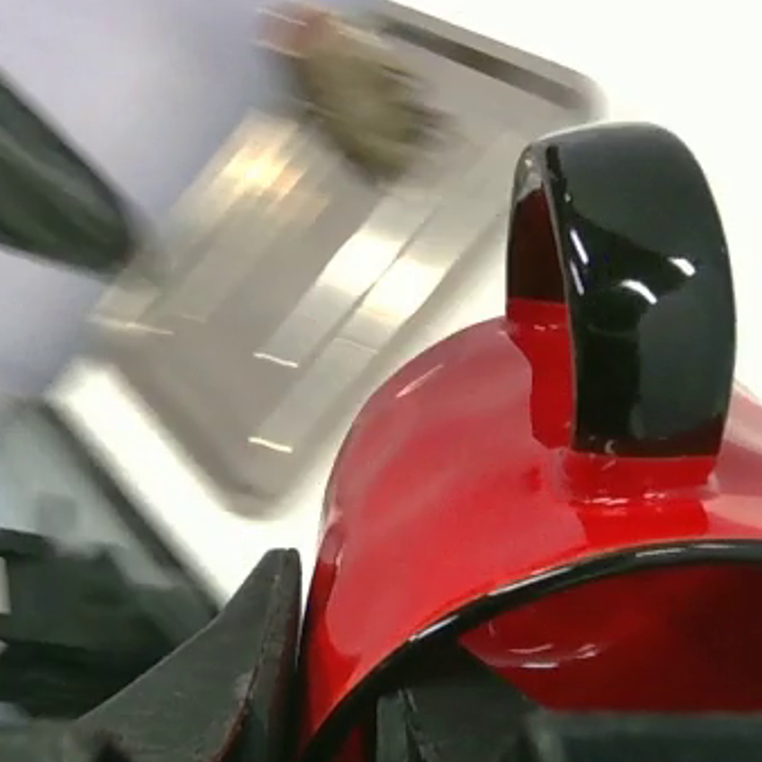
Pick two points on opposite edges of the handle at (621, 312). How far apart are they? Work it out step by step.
Real span: about 3.3 cm
Edges: (621, 125), (621, 456)
Apparent span = 456 - 125 = 331 px
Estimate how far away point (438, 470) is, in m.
0.11
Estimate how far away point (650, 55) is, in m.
0.53
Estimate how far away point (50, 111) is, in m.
0.63
